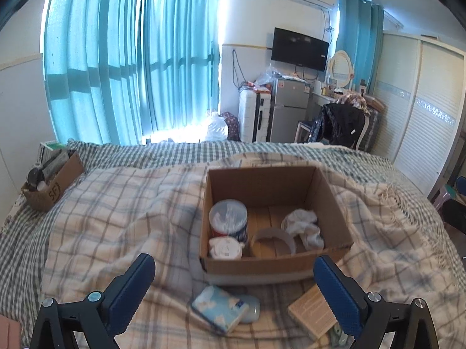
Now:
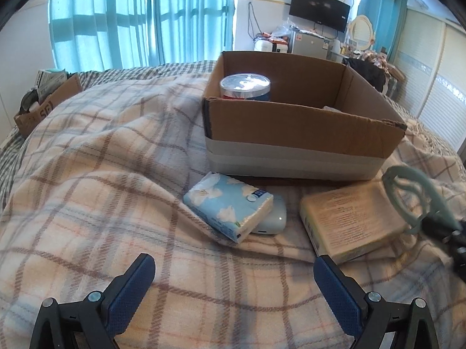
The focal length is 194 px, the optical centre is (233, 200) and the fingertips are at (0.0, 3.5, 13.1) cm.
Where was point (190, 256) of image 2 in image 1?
[200, 341]
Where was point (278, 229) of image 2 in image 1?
[253, 320]
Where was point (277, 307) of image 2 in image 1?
out of view
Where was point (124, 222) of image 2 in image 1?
[158, 326]
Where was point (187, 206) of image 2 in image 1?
[195, 312]
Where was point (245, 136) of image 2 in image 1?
[230, 273]
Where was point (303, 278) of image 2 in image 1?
[270, 348]
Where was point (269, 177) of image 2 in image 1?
[249, 285]
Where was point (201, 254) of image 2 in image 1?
[206, 339]
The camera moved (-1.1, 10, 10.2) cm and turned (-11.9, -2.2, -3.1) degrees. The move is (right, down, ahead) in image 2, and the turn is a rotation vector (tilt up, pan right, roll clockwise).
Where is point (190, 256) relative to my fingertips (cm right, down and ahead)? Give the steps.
In image 1: (200, 341)
Lens distortion: too large to triangulate
Depth ≈ 14.6 cm
Right of the camera ≈ -3.4 cm
Down from the camera ≈ 4.4 cm
From the fingertips = (right, down, depth) − fingertips = (-3.4, 4.4, 14.6) − (0.0, 3.5, 13.1) = (-3.4, 0.9, 1.5) cm
Would closing now pinch that exact spot? maybe
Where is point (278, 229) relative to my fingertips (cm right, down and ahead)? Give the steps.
In image 1: (253, 320)
Lens distortion: too large to triangulate
Depth ≈ 18.5 cm
Right of the camera = (x − centre x) × depth / focal length = (278 − 233) × 18.5 / 194 = 4.3 cm
Down from the camera = (y − centre y) × depth / focal length = (229 − 200) × 18.5 / 194 = 2.8 cm
From the fingertips = (right, down, depth) − fingertips = (4.3, 2.8, 18.5) − (0.0, 3.5, 13.1) = (4.3, -0.7, 5.4) cm
Would closing now pinch that exact spot? no
